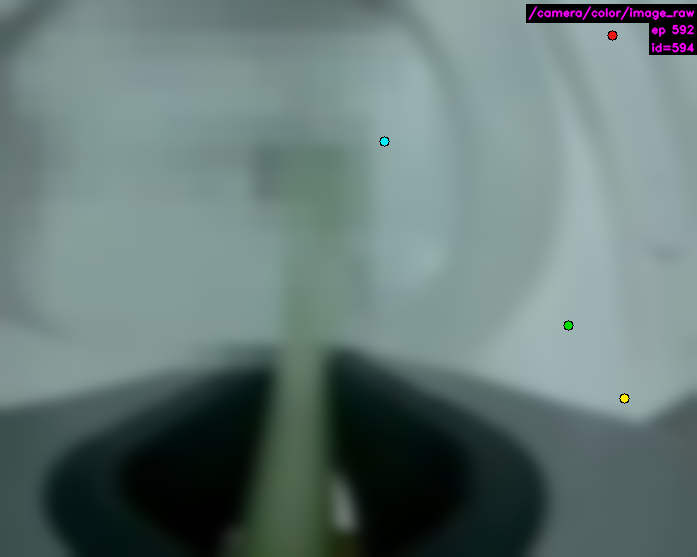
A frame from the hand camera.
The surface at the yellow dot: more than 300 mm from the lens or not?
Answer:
no
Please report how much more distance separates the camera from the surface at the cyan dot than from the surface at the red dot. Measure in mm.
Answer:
153
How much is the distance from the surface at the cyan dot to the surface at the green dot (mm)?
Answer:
195
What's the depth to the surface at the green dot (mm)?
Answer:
142
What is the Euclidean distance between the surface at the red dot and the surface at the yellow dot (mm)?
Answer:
158
